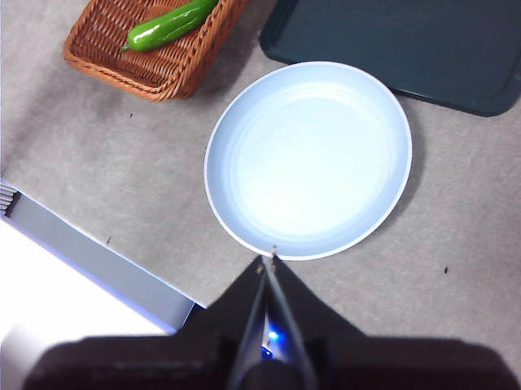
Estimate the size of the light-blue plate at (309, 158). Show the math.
Real span ≈ 19.8 cm
Edges: (204, 161), (411, 161)
Span in the image = 411 − 204 = 207 px
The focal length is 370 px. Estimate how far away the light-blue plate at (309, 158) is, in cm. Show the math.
Distance = focal length × real span ÷ span in the image = 370 × 19.8 ÷ 207 = 35.4 cm
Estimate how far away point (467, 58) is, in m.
0.34
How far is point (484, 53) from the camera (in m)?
0.34
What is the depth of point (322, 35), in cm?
40.3
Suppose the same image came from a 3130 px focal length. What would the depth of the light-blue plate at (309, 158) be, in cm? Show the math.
Distance = focal length × real span ÷ span in the image = 3130 × 19.8 ÷ 207 = 299.4 cm
